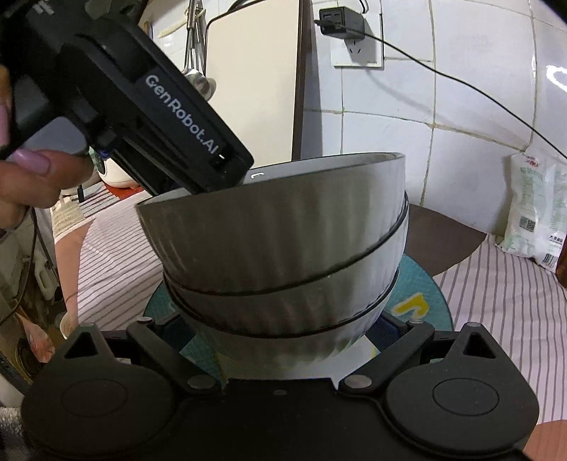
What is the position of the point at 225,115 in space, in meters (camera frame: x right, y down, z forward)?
(-0.112, -0.270, 0.494)

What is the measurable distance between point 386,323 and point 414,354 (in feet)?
0.109

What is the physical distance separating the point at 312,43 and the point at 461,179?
1.051 feet

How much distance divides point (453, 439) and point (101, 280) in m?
0.335

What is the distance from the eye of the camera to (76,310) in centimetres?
21.9

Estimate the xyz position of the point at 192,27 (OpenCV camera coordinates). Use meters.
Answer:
(-0.202, -0.511, 0.432)

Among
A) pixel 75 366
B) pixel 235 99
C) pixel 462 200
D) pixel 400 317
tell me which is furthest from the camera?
pixel 235 99

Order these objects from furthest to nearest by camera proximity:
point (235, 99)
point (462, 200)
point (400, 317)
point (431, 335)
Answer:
point (235, 99) → point (462, 200) → point (400, 317) → point (431, 335)

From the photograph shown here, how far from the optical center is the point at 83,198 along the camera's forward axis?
514mm

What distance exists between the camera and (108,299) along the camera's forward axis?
230 millimetres

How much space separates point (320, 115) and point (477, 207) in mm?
298

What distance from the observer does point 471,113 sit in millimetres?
249

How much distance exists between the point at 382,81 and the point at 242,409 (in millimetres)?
416

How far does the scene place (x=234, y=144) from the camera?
82 mm

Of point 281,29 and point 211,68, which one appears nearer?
point 281,29

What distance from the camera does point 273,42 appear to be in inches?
13.97

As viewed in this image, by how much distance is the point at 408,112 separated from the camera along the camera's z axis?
0.314 metres

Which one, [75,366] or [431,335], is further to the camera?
[431,335]

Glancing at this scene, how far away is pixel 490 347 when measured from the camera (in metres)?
0.062

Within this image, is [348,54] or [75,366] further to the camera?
[348,54]

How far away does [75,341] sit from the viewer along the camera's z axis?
0.212 ft

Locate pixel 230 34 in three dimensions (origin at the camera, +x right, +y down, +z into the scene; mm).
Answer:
(-98, -430, 403)

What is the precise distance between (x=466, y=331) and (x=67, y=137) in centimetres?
18.4
